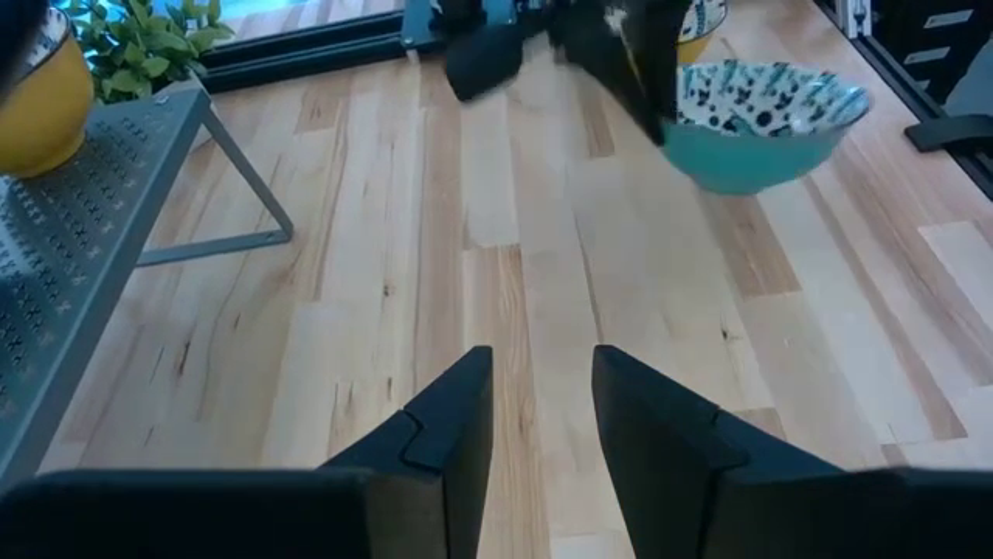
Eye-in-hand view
To drop the yellow-patterned bowl located at [50, 100] out of the shot soonest, which way should the camera pan, left or right?
right

For someone standing in front of the camera and facing it, is the grey rack leg located at [245, 241] to their right or left?
right

